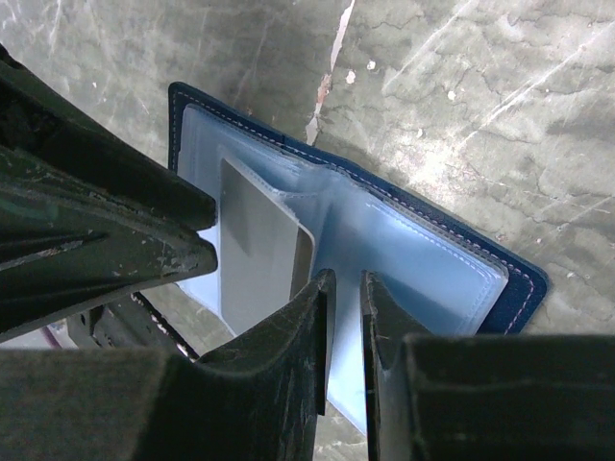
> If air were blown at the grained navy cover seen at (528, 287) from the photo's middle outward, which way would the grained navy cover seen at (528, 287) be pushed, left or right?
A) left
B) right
B) right
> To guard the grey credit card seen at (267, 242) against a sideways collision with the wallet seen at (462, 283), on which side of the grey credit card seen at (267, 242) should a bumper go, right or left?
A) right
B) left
A) right
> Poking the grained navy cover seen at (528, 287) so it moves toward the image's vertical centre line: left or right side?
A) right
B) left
A) right
